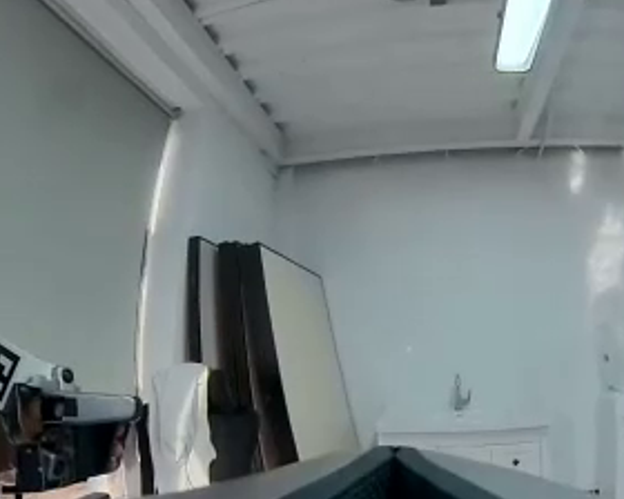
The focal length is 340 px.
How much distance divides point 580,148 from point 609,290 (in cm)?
124.0

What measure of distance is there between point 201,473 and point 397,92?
8.173 feet

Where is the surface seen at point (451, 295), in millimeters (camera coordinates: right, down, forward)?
(1000, 328, 2276)

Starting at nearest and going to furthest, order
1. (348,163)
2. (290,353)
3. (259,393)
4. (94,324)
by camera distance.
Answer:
1. (94,324)
2. (259,393)
3. (290,353)
4. (348,163)

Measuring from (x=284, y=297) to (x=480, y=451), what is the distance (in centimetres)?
144.0

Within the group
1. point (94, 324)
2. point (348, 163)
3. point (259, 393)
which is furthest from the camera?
point (348, 163)

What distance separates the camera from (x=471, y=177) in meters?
2.462

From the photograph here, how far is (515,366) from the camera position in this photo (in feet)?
6.462

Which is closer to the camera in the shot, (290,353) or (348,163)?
(290,353)

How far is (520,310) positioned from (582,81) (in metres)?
1.730

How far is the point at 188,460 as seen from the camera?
119.5 centimetres

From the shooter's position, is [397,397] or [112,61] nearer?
[112,61]

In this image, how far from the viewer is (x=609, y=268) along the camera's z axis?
6.168ft

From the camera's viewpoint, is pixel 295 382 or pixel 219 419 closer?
pixel 219 419

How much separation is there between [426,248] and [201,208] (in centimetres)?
157.9

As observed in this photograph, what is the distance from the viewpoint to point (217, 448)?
1.231 m

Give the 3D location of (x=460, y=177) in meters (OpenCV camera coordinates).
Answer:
(1.160, -0.604, 2.495)

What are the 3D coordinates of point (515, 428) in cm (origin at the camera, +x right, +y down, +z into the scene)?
(110.0, 101.2, 148.6)

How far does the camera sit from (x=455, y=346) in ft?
7.107

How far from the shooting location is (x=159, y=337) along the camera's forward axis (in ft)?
5.498

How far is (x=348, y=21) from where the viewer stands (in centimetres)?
173.0

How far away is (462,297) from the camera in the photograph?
2.241 m

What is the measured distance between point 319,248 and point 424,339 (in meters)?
1.100
